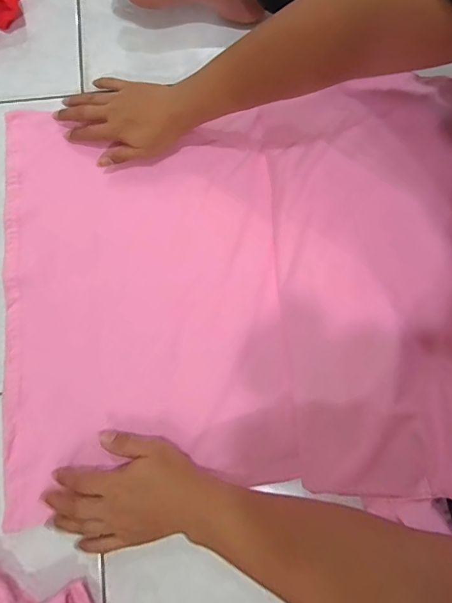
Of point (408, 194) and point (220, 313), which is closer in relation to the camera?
point (408, 194)

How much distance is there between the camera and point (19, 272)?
0.54m

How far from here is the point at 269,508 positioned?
1.448 feet

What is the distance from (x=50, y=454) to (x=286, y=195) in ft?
1.42

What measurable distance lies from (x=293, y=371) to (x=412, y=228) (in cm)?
24.2

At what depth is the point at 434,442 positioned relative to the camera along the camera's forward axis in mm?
444

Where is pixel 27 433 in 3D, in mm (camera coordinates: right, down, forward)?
(-233, 140, 551)

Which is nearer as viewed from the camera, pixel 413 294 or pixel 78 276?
pixel 413 294

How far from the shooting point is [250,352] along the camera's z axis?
53.2 centimetres

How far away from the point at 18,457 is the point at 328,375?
38.7cm

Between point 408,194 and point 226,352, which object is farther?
point 226,352

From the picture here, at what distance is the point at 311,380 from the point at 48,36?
62.7 cm

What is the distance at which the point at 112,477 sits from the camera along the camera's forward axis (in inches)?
20.10

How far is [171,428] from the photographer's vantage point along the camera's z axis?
1.811 feet

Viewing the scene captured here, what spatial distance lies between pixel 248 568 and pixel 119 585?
208mm

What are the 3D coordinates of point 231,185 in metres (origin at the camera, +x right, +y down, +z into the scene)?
(0.010, -0.169, 0.505)

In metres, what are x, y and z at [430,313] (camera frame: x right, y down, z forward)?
(0.253, 0.008, 0.449)

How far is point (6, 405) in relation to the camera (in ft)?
1.83

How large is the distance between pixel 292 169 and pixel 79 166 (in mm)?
302

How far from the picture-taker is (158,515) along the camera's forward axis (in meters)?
0.50

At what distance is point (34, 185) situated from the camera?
537mm
